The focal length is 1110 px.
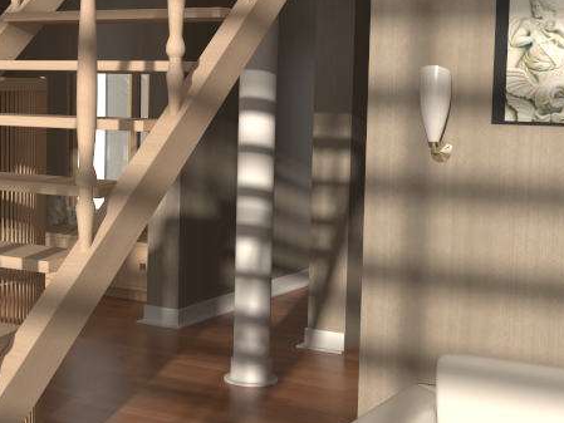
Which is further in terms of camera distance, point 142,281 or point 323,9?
point 142,281

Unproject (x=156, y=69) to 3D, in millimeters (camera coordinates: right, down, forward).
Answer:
(-370, -419, 3261)

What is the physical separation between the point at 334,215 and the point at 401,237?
102 inches

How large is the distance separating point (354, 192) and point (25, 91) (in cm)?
314

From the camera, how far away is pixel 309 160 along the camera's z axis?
9.19 meters

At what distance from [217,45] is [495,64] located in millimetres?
1220

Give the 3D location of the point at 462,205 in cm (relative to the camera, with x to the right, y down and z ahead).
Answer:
(66, -3, 420)

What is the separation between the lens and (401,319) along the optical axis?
14.3 feet

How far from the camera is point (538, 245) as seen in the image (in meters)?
4.10

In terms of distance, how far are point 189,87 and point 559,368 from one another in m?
1.53

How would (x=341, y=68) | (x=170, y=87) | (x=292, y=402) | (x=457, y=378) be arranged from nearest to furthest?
(x=170, y=87) → (x=457, y=378) → (x=292, y=402) → (x=341, y=68)

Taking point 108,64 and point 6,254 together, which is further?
point 108,64

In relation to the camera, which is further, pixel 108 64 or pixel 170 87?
pixel 108 64

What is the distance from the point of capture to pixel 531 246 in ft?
13.5

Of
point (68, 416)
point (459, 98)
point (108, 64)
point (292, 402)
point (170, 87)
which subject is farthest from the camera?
point (292, 402)

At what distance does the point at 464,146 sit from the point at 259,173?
1990 millimetres

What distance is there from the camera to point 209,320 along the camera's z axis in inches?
304

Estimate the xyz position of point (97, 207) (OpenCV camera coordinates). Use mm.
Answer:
(-1502, -30, 8977)

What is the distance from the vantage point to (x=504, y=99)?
4.08m

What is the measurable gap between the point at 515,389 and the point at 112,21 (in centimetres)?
179

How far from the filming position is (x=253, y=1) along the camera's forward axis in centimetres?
345

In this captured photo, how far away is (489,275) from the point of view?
13.7 ft

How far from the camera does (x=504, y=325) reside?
13.7 ft
